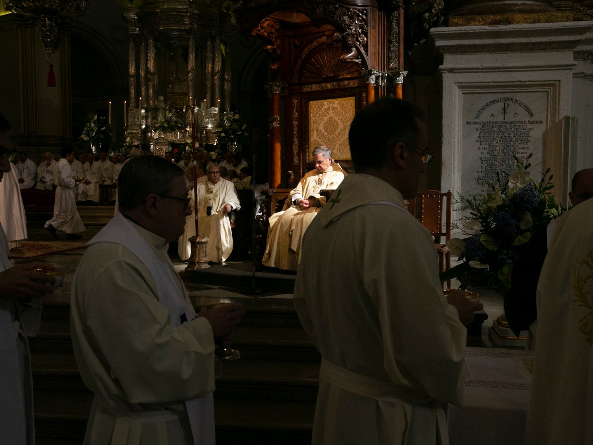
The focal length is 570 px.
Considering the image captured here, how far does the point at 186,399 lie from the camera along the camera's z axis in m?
1.64

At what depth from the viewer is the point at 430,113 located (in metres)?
7.84

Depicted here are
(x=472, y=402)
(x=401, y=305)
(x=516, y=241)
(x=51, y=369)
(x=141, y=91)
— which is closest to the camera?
(x=401, y=305)

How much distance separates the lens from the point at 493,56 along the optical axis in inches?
256

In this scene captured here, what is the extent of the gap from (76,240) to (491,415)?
34.5 feet

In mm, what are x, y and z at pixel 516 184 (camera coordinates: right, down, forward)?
(1138, -196, 2951)

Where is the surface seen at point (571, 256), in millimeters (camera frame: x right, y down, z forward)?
(934, 116, 1940)

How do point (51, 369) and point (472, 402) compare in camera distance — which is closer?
point (472, 402)

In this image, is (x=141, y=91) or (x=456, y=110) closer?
(x=456, y=110)

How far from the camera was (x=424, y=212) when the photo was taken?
6.34m

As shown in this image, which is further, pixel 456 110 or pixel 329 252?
pixel 456 110

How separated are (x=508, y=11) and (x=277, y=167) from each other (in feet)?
10.9

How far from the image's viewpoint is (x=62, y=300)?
4.97 meters

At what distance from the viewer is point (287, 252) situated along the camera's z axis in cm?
640

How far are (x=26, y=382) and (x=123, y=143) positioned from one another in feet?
65.2

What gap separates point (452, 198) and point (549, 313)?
189 inches

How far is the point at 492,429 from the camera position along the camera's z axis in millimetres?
2086

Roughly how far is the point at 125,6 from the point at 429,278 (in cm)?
1487

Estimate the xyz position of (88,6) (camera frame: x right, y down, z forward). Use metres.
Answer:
(-2.79, -2.89, 7.64)

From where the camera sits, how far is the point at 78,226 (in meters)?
11.6

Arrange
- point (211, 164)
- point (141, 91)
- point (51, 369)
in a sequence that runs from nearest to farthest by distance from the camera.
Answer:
1. point (51, 369)
2. point (211, 164)
3. point (141, 91)

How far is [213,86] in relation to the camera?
46.7ft

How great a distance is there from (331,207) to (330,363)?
458 millimetres
